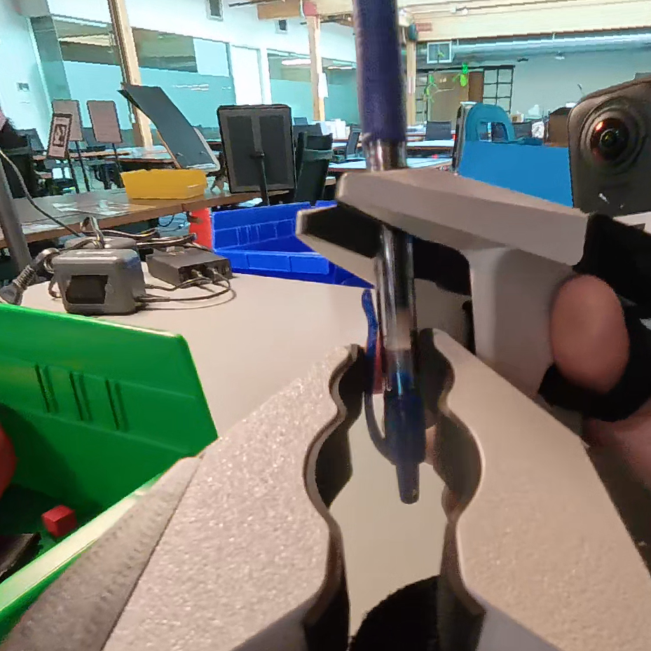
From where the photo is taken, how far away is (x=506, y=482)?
0.082 m

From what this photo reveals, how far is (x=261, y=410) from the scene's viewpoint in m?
0.107

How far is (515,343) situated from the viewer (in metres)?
0.144

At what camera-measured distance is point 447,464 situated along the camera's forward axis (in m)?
0.103

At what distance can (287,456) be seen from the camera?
93mm

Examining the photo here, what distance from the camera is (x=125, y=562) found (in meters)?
0.076

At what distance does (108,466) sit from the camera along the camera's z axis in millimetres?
285

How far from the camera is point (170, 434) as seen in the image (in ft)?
0.849

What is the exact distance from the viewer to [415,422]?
0.447 ft
